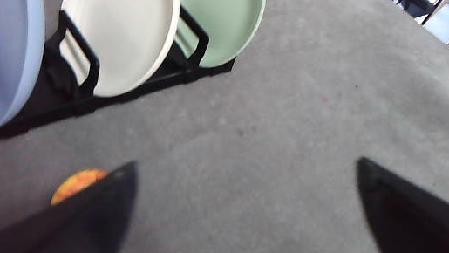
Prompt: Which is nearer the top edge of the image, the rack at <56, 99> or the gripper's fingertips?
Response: The rack at <56, 99>.

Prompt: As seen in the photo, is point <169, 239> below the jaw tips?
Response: Yes.

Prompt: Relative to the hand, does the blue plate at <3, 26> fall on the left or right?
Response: Left.

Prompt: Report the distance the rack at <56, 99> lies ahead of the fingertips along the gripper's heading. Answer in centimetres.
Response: 34.4 centimetres.

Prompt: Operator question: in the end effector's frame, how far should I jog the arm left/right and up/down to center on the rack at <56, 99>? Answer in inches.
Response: 9.2 inches to the left, 4.2 inches down.

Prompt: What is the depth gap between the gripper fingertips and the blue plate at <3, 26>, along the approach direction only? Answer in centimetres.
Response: 31.3 centimetres.

